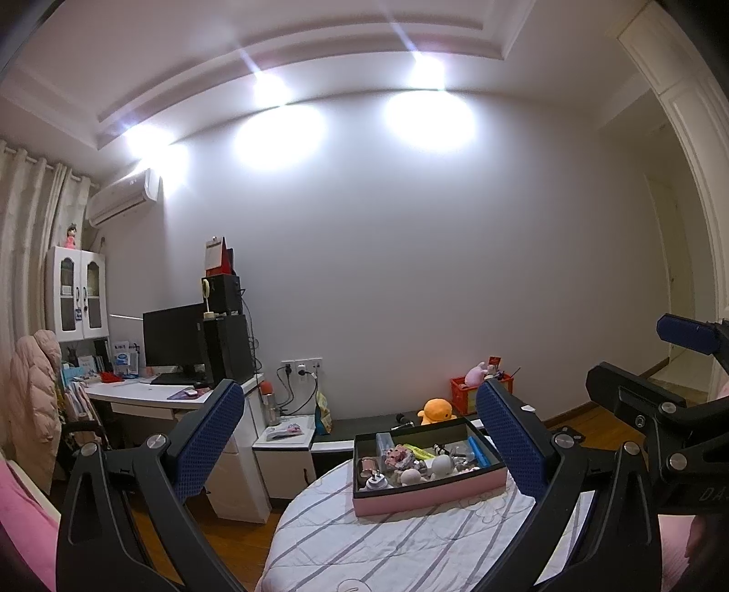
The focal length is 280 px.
<question>Compute the depth of pixel 149,266 in camera coordinates. Measure in metres.</question>
<answer>1.64</answer>
<question>Compute the depth of pixel 421,180 in camera coordinates. Measure in metres.</question>
<answer>1.60</answer>
<question>Compute the depth of pixel 583,245 in camera coordinates. Measure in metres.</question>
<answer>1.57</answer>
<question>Compute the depth of pixel 567,393 in camera coordinates. Measure in metres.</question>
<answer>1.55</answer>
<question>Compute the depth of pixel 508,80 in camera coordinates. Measure in metres.</question>
<answer>1.41</answer>
<question>Compute the depth of pixel 427,127 in camera coordinates. Measure in metres.</question>
<answer>1.61</answer>
<question>Need depth of pixel 561,223 from the camera. Measure in metres.</question>
<answer>1.58</answer>
